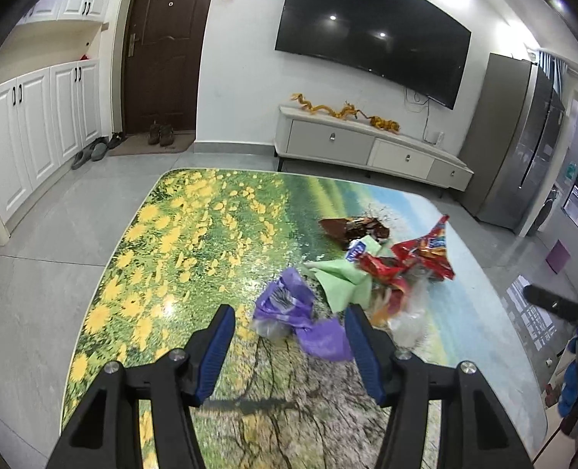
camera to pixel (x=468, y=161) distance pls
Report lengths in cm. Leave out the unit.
176.5
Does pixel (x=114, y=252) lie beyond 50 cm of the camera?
No
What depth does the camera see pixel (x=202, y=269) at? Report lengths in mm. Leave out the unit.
241
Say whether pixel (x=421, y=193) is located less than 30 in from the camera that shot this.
No
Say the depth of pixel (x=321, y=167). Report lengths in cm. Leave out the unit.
171.2
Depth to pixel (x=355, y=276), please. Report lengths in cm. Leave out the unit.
22.2
